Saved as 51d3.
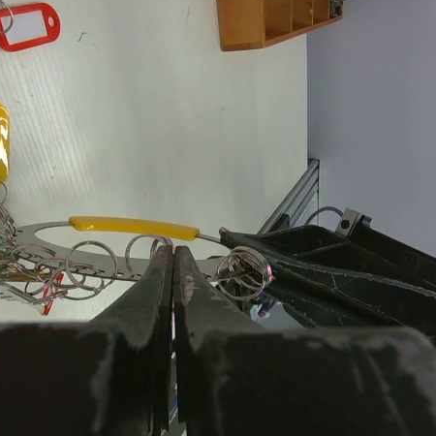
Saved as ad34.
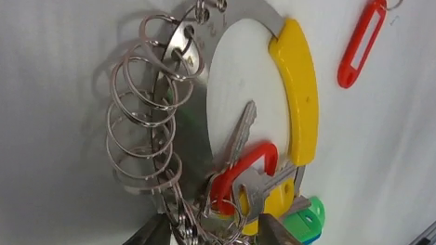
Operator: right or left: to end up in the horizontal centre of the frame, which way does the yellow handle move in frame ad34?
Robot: Left.
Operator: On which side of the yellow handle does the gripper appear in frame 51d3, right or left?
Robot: Right.
